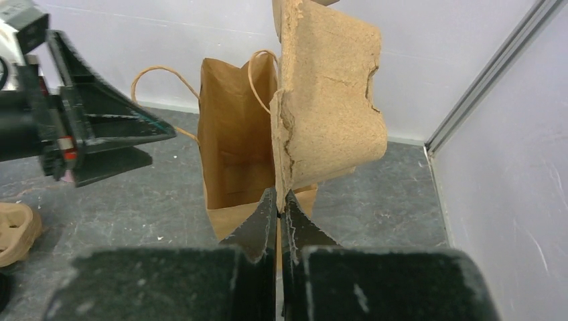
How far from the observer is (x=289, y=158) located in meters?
0.102

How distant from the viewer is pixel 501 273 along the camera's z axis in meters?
0.519

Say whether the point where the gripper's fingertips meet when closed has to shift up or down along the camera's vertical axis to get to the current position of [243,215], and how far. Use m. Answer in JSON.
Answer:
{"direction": "down", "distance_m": 0.046}

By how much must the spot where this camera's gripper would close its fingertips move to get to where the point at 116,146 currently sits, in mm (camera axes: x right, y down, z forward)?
(-139, -29, 95)

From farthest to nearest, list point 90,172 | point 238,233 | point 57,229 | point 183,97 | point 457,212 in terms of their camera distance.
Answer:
point 183,97 → point 457,212 → point 57,229 → point 90,172 → point 238,233

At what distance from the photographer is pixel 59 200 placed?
61.1 centimetres

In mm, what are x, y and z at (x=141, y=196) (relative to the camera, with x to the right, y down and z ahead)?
(-308, 76, 631)

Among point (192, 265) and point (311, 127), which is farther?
point (311, 127)

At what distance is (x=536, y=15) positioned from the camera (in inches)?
19.93

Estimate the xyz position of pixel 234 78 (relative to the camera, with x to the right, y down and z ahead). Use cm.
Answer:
(-7.5, -13.0, 45.2)

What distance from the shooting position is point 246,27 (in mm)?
612

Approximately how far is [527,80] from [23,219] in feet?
3.147

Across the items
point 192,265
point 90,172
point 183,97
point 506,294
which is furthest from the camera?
point 183,97

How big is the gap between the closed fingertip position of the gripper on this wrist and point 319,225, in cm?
49.7

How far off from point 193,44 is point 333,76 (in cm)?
63.6

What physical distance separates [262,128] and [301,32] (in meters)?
0.439

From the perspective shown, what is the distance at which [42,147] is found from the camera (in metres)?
0.225

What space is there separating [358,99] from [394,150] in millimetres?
705

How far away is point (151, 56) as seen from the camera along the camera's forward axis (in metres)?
0.696

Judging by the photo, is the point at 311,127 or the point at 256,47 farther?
the point at 256,47

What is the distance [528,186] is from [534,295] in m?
0.174

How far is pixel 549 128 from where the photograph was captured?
1.534ft

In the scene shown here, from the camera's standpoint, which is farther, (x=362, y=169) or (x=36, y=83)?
(x=362, y=169)

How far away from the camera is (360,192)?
681 mm

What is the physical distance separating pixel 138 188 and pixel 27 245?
0.208 metres

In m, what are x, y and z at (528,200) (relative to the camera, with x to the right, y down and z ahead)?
(0.417, 0.067, 0.488)

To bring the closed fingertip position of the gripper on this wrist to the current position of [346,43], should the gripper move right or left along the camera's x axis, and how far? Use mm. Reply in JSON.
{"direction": "right", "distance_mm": 27}
